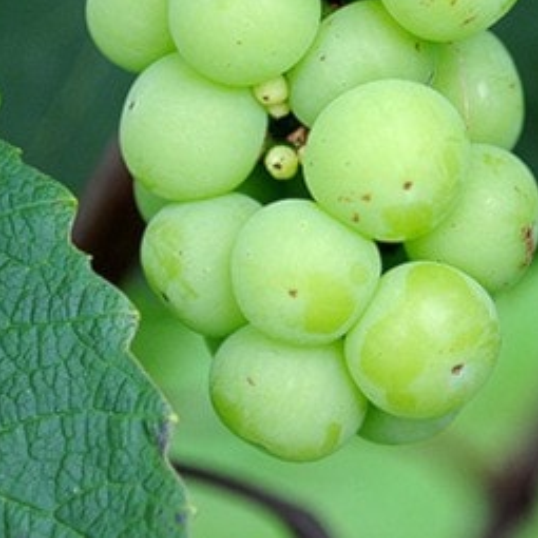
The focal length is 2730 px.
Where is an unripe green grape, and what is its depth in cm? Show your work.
Pixel: (387, 159)
Endpoints: (315, 197), (460, 119)
Span in the image = sqrt((460 - 315)^2 + (197 - 119)^2) = 165 px
Physical span ≈ 1.5 cm
Depth = focal length * physical span / span in the image = 2730 * 1.5 / 165 = 24.8 cm
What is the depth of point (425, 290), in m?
0.252
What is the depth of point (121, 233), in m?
0.293
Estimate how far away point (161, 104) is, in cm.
26.0
